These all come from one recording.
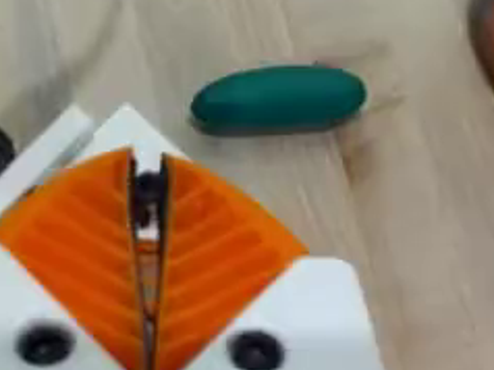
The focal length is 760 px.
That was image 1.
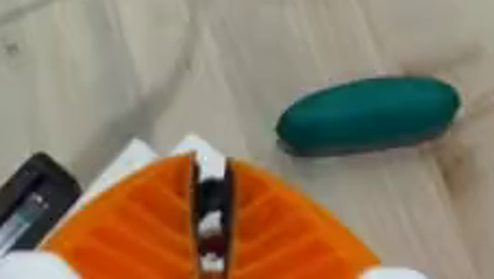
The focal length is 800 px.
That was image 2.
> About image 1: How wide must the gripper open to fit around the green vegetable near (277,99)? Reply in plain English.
I'd estimate 3.6 centimeters.
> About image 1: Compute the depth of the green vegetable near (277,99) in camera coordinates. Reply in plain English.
Approximately 39.4 centimeters.
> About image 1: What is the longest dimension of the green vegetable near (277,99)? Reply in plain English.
Around 9.2 centimeters, longest side.
